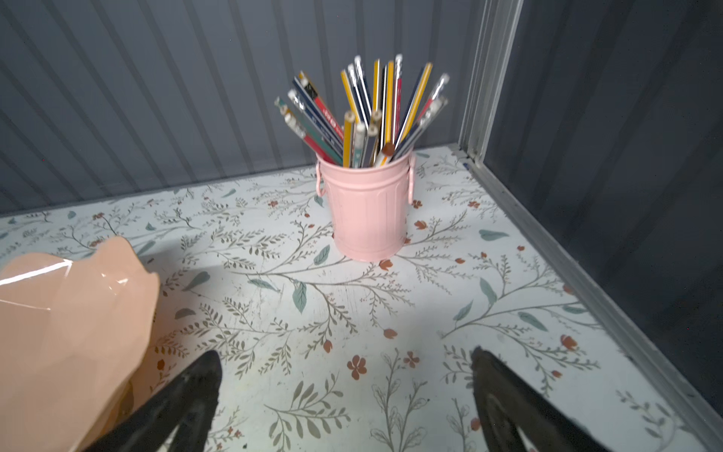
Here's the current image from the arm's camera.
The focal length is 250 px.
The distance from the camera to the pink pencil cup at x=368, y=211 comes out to ten inches.
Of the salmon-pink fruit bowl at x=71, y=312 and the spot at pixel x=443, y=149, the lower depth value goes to the salmon-pink fruit bowl at x=71, y=312.
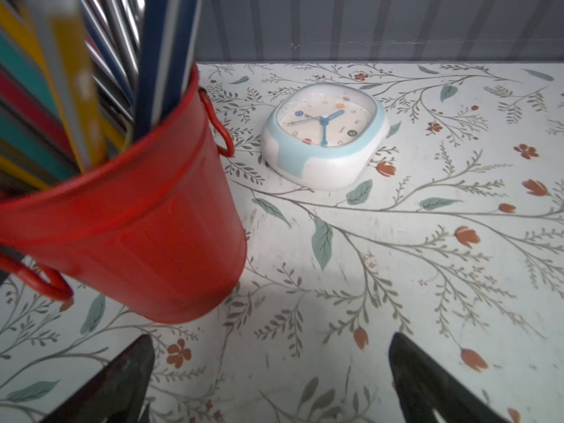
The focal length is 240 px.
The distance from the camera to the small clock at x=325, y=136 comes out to seven inches.
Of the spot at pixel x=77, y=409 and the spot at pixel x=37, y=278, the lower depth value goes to the spot at pixel x=77, y=409.
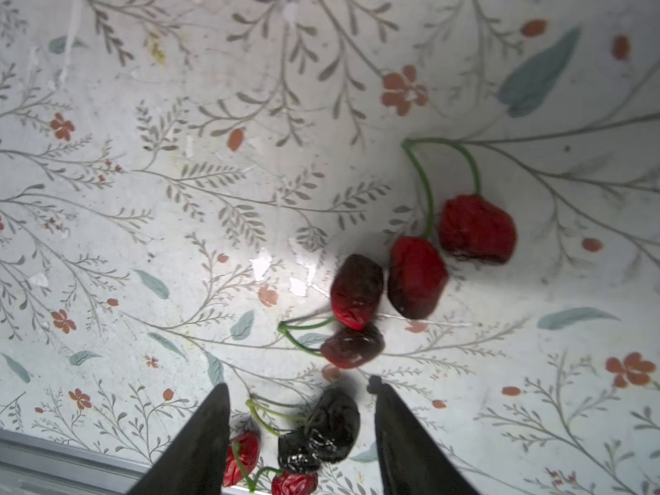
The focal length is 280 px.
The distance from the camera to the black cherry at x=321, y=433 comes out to six inches.
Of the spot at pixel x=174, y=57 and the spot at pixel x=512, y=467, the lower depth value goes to the spot at pixel x=174, y=57.
